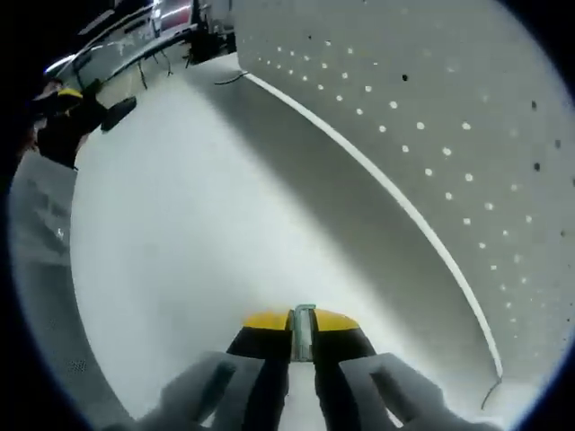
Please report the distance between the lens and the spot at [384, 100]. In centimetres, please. 11.5
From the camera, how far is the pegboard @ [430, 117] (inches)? 3.6
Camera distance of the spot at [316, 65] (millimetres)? 139
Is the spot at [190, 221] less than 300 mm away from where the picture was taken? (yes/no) yes
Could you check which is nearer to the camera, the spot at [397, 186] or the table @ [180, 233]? table @ [180, 233]
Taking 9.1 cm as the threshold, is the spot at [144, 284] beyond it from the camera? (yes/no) yes
